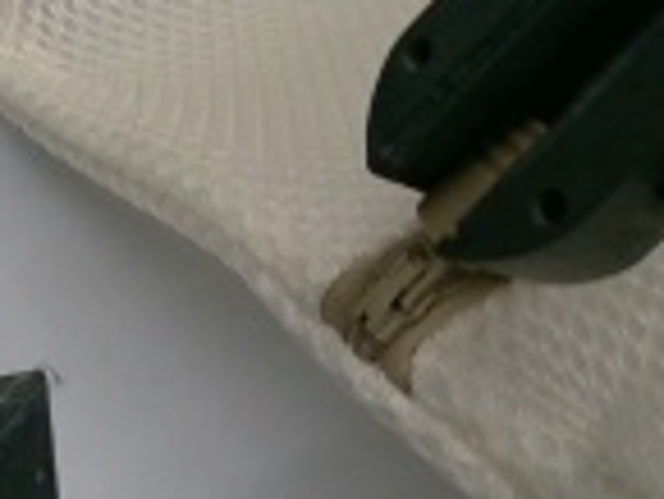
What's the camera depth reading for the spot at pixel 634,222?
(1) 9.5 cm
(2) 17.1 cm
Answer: (1) 9.5 cm
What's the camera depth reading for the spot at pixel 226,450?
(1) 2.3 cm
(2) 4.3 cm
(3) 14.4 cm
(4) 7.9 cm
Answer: (3) 14.4 cm
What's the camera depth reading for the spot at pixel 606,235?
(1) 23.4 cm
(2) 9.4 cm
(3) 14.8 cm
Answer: (2) 9.4 cm
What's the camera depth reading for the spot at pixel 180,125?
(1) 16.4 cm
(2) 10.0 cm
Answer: (1) 16.4 cm
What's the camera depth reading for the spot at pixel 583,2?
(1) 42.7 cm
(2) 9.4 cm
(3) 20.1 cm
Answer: (2) 9.4 cm
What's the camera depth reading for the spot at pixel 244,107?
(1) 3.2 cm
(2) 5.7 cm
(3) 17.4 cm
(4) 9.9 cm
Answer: (3) 17.4 cm
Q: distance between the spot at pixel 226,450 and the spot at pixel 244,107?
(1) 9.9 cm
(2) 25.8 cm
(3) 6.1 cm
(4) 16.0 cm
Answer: (3) 6.1 cm
